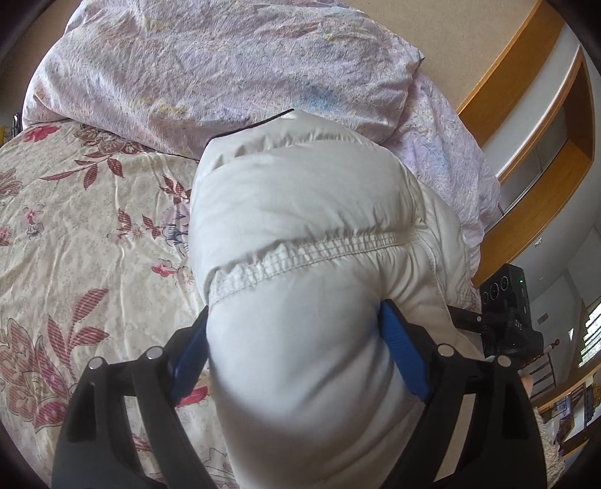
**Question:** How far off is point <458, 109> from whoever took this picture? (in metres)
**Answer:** 0.410 m

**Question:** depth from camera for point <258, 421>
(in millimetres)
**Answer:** 72 mm

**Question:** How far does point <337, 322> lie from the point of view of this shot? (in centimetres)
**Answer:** 9.1 cm

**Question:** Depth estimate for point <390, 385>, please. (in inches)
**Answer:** 3.5 in

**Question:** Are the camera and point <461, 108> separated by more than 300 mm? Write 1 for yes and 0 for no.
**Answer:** 1

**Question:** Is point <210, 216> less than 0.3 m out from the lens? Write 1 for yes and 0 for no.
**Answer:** 1

